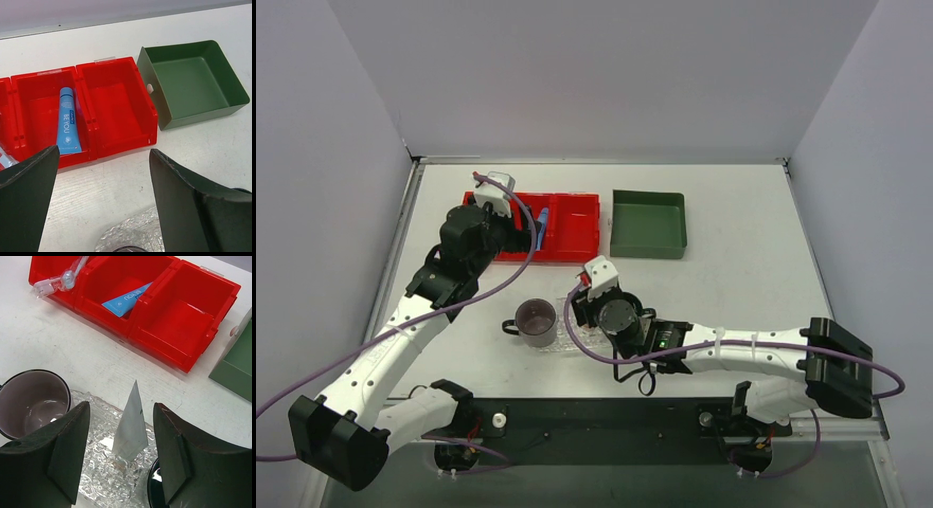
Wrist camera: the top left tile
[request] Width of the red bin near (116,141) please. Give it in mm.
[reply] 118 mm
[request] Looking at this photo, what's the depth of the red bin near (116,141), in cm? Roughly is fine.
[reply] 38 cm
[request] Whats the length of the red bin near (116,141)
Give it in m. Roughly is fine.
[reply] 0.18 m
